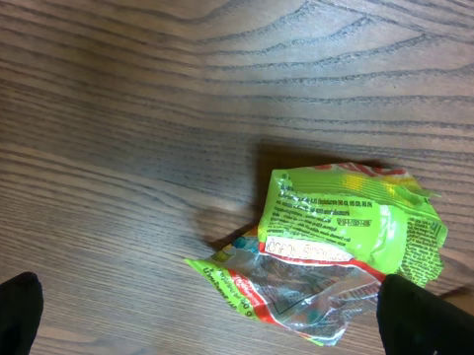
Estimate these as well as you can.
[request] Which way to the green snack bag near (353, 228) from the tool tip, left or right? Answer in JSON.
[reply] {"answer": "right"}
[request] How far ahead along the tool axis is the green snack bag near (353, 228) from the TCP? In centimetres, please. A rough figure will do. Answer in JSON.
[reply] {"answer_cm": 6}
